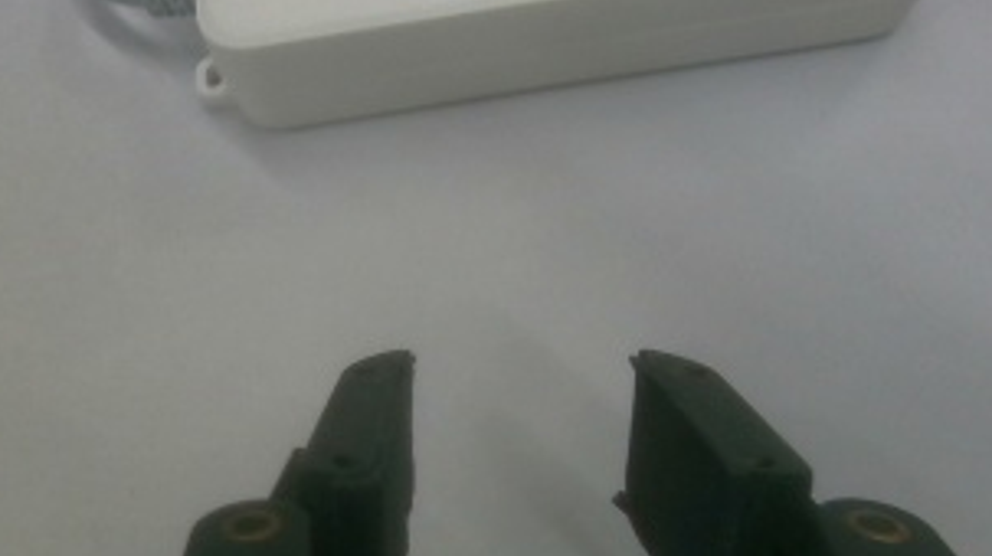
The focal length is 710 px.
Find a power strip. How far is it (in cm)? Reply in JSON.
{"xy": [338, 40], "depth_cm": 14.8}
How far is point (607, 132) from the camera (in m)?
0.168
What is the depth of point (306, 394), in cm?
15.1
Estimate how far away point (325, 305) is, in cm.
15.8
